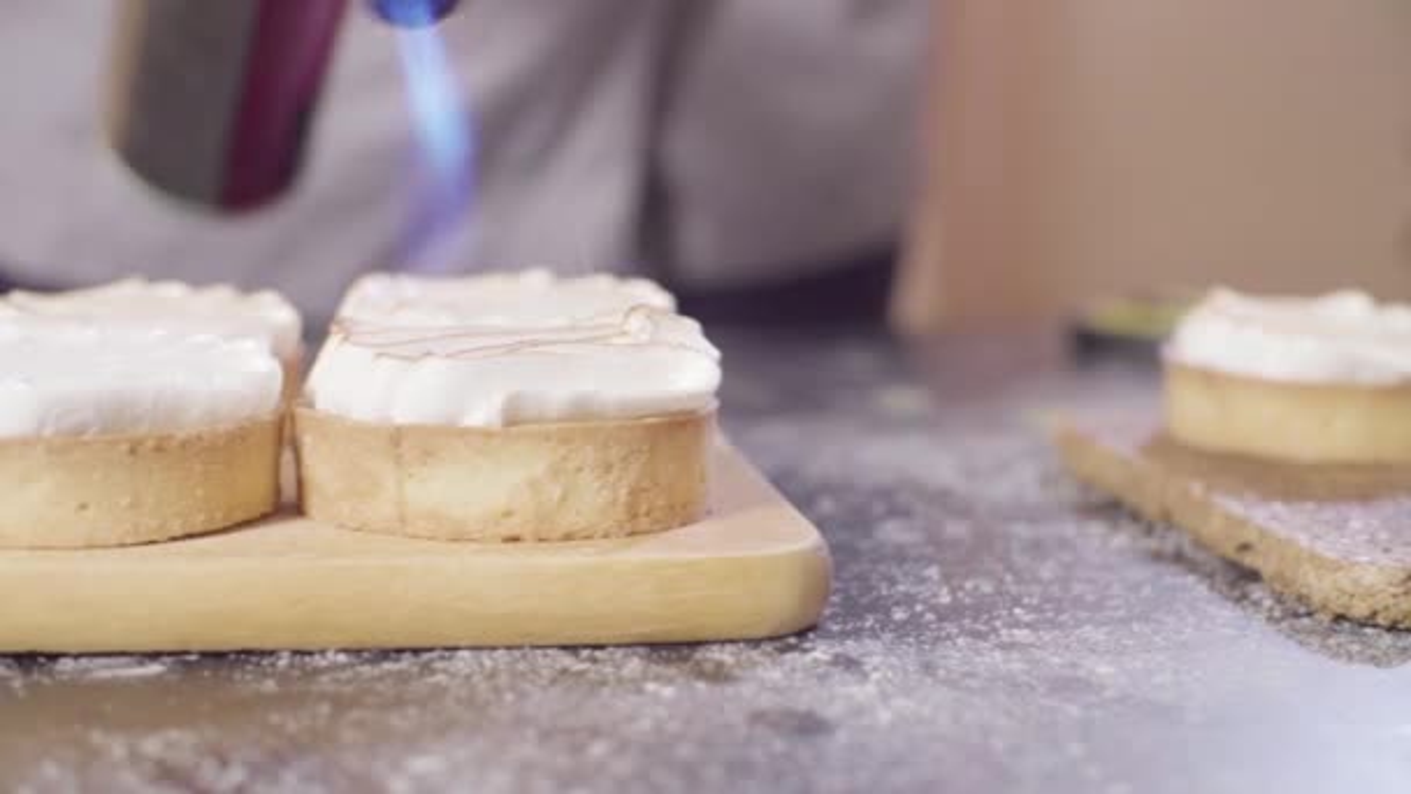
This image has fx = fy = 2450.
the tartlet located at <509, 414> depth from viewpoint: 18.6 inches.
the tartlet located at <509, 414> actual length: 3.2 inches.
the small round tart shell located at <504, 477> overall length: 3.1 inches.
measured distance the tartlet located at <509, 414> to the small round tart shell located at <504, 477>: 0.5 inches.
camera range to the small round tart shell located at <504, 477>: 18.6 inches.
